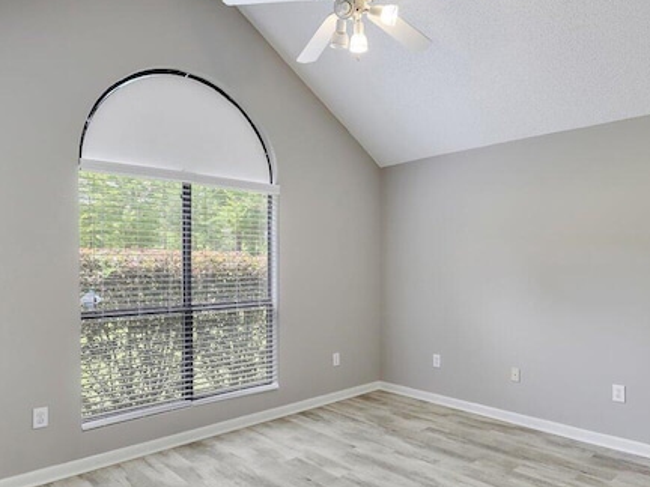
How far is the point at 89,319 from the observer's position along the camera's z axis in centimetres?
319

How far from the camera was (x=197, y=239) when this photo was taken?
3.75 metres

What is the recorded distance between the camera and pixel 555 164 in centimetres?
377

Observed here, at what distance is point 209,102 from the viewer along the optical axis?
3.87 m

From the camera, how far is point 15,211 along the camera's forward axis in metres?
2.89

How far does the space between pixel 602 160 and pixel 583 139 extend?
22 cm

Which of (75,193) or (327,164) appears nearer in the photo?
(75,193)

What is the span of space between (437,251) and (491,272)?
1.92 feet

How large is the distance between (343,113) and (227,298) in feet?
6.65

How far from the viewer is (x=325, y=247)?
4550mm

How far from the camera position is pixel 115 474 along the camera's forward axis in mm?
3020

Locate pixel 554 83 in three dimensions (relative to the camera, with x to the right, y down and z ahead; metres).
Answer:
(1.58, -1.10, 3.36)

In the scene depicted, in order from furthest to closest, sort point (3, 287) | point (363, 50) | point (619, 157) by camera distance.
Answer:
point (619, 157) > point (3, 287) > point (363, 50)

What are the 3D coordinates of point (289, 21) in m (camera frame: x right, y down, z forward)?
(-0.27, -1.72, 3.87)

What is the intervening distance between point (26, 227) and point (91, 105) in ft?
2.90

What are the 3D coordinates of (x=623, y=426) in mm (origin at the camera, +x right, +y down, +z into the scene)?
(2099, 1286, 3327)

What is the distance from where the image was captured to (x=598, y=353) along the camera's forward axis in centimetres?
349

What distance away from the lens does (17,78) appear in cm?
292

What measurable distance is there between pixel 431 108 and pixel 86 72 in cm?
255

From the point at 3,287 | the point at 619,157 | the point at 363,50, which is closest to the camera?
the point at 363,50

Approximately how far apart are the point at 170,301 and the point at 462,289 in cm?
250

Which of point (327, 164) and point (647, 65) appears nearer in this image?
point (647, 65)

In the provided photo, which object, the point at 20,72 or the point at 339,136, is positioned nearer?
the point at 20,72
